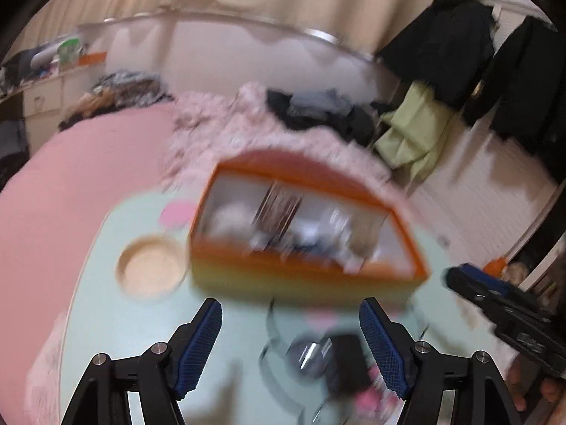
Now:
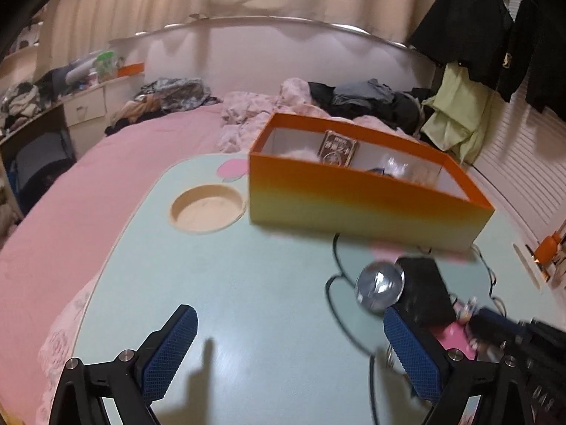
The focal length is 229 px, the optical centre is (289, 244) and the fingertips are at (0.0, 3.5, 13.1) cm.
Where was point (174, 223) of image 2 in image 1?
[122, 286]
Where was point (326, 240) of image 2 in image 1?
[263, 305]
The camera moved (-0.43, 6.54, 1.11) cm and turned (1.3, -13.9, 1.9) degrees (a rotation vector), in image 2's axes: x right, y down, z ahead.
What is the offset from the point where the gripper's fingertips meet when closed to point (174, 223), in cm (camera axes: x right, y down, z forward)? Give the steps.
In image 1: (122, 286)
Lens distortion: too large to triangulate
Depth ≈ 18.8 cm
Right of the camera ≈ -10.5 cm
Down from the camera ≈ -1.9 cm
From the fingertips = (right, down, depth) - fingertips = (-10.5, -1.9, 18.8) - (0.0, 3.5, 13.1) = (-10.5, -5.4, 5.7) cm
Would closing now pinch that exact spot? no
